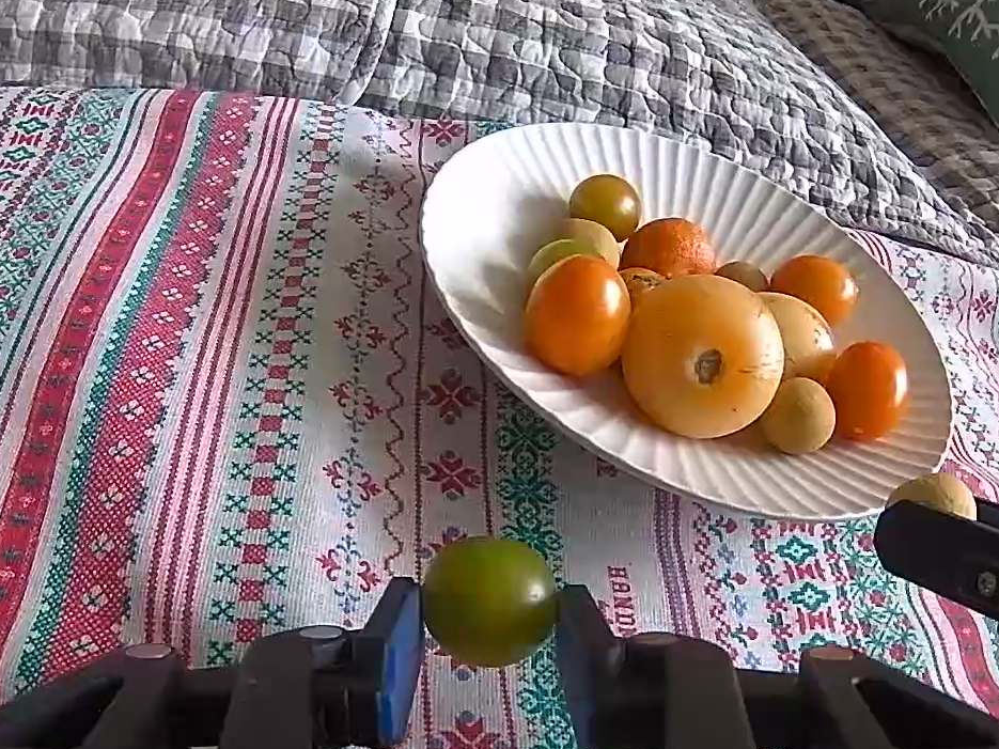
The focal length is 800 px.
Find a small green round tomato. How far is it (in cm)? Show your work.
Location: (490, 601)
Endpoints: (489, 536), (489, 667)
Size in the image = 667 - 536 = 131 px
Actual size ≈ 2.5 cm
Depth = focal length × actual size / size in the image = 800 × 2.5 / 131 = 15.3 cm
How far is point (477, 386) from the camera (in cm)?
26.1
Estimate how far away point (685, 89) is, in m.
0.393
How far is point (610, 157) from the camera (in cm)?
33.6
